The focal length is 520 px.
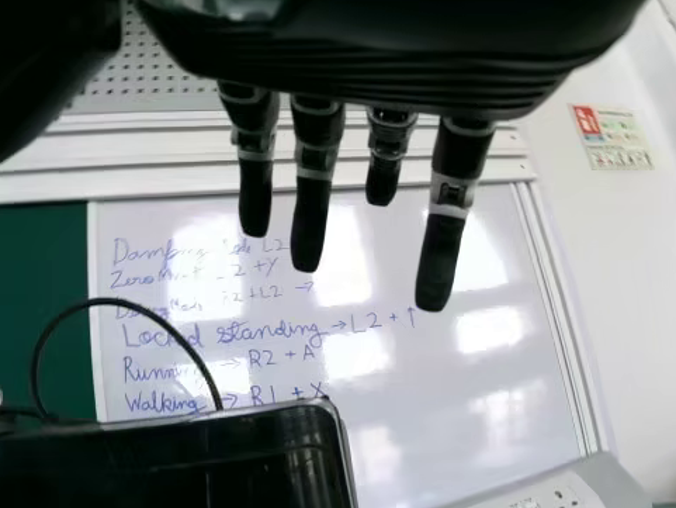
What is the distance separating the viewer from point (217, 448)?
0.432ft

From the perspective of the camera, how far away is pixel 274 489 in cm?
12.9

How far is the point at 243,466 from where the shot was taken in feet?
0.43

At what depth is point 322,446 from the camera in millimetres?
134

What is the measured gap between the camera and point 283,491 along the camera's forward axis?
129 mm
